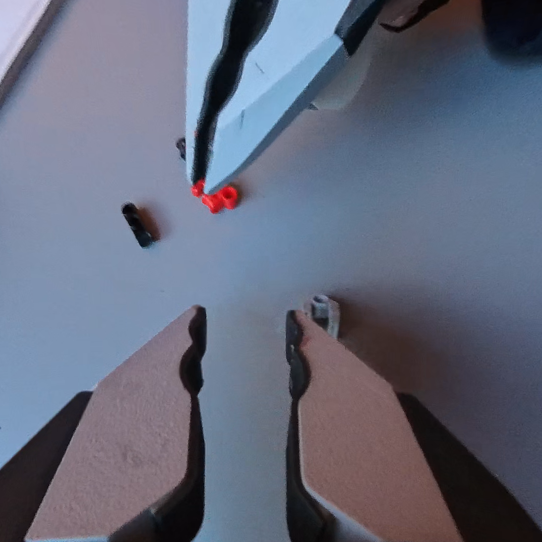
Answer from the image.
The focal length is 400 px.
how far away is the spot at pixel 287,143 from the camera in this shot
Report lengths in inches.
around 8.9 in
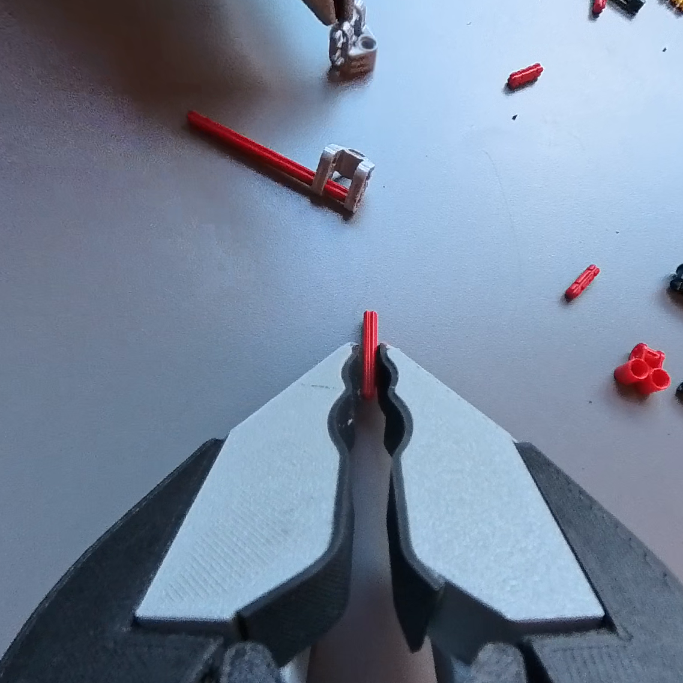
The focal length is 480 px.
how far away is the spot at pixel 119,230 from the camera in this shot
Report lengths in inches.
around 6.4 in
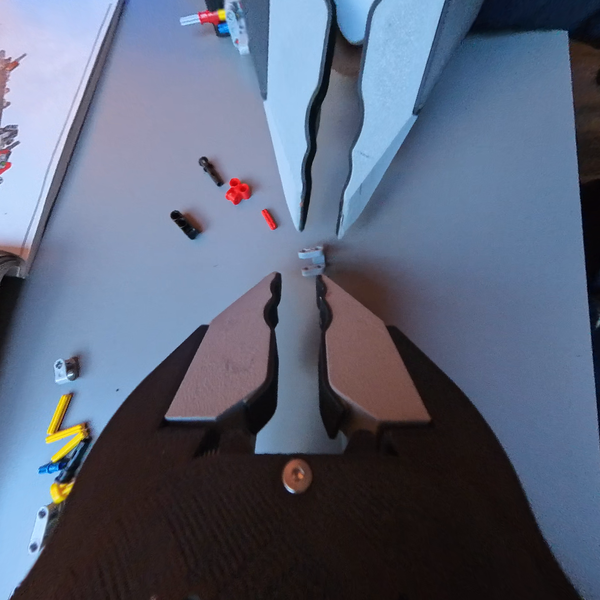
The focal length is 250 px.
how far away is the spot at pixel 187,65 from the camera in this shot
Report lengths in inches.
around 8.3 in
